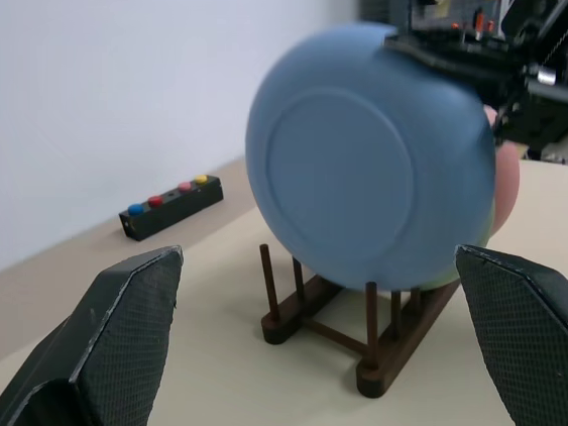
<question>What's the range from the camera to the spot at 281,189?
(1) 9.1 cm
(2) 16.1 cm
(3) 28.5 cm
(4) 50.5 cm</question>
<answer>3</answer>
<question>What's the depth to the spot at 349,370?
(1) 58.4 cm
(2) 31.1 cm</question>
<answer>2</answer>
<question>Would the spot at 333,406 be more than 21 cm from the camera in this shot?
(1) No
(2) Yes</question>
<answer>2</answer>
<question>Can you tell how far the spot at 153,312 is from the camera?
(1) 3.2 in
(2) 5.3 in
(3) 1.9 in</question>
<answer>1</answer>
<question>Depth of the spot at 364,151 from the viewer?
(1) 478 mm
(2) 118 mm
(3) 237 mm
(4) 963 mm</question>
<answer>3</answer>
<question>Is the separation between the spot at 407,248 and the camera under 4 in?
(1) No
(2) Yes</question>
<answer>1</answer>
